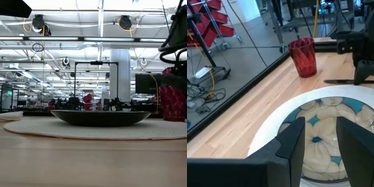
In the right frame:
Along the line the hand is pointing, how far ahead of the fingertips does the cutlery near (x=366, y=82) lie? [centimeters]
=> 37.2
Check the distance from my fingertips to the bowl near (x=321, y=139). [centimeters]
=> 24.6
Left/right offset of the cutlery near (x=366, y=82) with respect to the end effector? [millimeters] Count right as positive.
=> 163
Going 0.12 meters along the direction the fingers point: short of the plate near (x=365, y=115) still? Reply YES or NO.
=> YES
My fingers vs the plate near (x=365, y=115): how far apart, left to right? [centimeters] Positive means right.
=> 11.5
